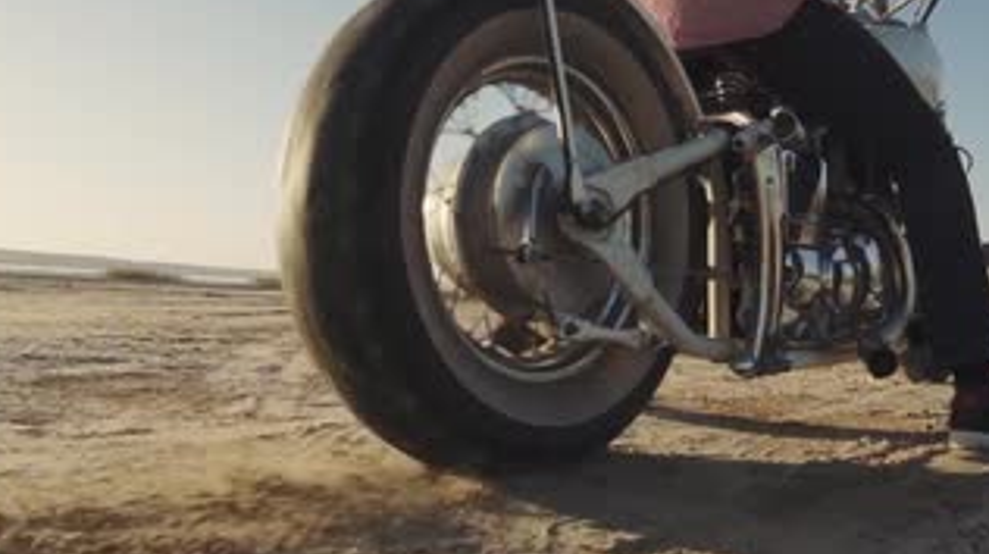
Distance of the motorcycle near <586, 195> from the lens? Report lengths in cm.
About 150.1 cm.
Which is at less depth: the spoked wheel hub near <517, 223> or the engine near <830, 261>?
The spoked wheel hub.
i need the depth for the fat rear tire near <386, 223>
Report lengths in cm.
About 128.2 cm.
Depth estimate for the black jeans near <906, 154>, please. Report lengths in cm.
About 195.4 cm.
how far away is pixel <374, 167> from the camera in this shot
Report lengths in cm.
About 128.9 cm.
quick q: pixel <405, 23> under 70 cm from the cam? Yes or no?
No.
